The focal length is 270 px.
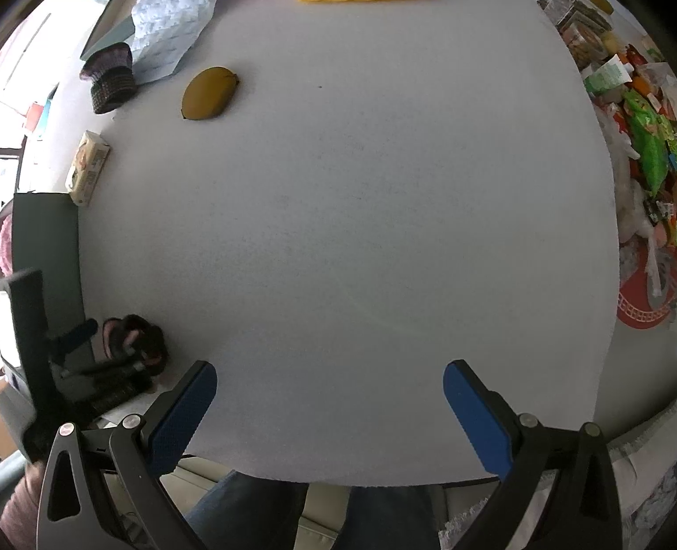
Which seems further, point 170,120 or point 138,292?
point 138,292

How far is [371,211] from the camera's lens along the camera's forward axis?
0.16 metres

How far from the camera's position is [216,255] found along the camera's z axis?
0.578 ft

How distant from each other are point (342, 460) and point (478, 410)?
0.16 metres

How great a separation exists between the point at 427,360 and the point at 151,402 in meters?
0.27

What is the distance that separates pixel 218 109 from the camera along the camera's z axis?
0.16 meters

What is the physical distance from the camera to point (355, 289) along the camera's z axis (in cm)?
16.7

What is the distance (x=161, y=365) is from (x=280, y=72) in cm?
24.6

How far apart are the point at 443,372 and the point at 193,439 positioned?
243mm

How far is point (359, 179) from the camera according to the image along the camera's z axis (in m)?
0.16

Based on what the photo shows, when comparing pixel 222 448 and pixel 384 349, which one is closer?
pixel 384 349

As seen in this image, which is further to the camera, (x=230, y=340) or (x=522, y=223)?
(x=230, y=340)

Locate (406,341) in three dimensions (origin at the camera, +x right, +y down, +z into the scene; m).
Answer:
(0.044, 0.042, 0.166)

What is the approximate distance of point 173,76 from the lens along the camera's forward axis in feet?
0.53

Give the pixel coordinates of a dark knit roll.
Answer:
[111,80]

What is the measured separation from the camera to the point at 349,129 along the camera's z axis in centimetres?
15.3

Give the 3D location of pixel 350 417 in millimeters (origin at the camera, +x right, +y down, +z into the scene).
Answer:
(9, 103, 179)

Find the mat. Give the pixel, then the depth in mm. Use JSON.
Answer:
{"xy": [358, 205], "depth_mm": 160}

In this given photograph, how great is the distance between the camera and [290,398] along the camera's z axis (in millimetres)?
183
